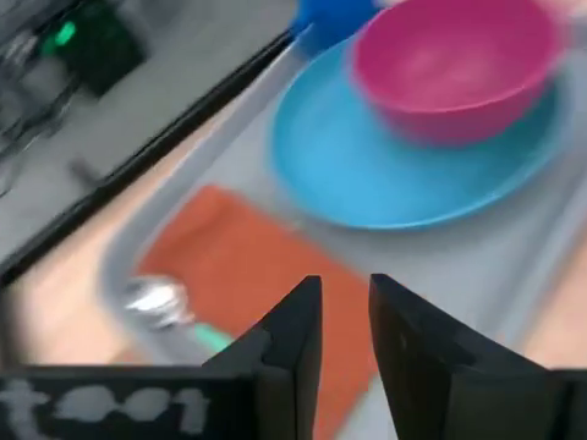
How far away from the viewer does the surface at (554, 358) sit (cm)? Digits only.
23.0

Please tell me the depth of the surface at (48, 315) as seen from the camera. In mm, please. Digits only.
434

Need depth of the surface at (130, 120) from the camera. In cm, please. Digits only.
242.8

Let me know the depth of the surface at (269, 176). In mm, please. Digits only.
411

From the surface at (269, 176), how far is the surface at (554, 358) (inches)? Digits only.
11.3

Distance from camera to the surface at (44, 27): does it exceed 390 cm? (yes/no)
No.

